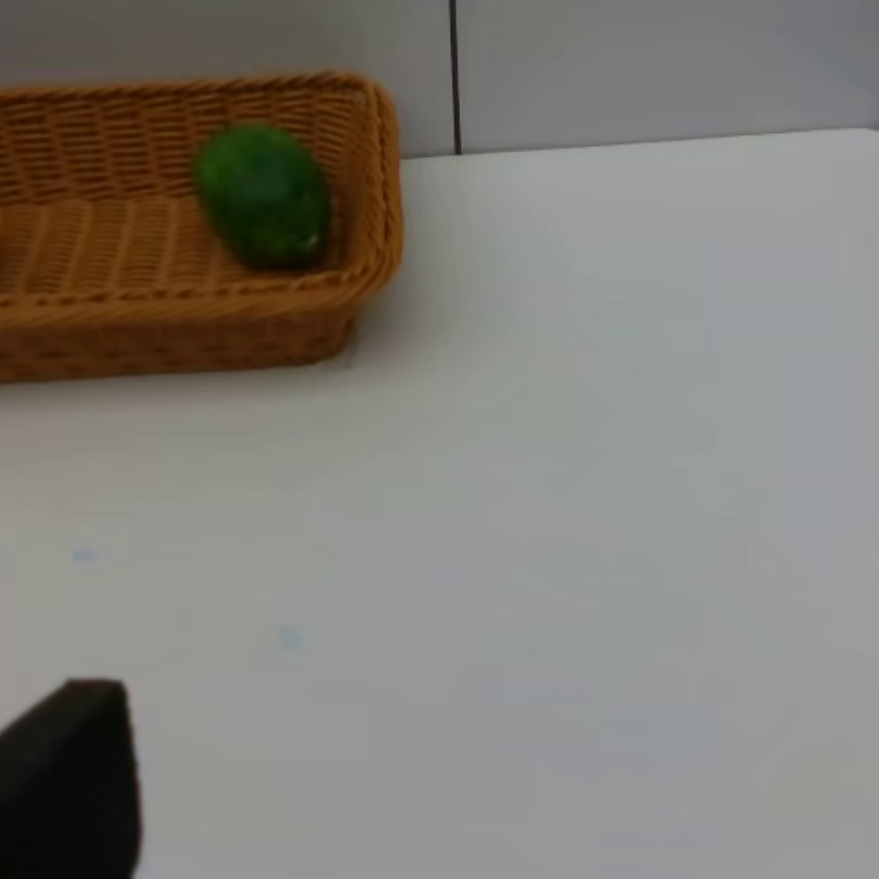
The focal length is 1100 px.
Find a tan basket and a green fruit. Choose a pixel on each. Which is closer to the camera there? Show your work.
Tan basket: at (99, 151), depth ~ 62.5 cm
Green fruit: at (257, 178), depth ~ 55.9 cm
Compare the depths: 55.9 < 62.5
Closer: green fruit
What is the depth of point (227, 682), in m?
0.423
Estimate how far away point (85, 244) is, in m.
0.606
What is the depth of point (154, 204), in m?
0.638
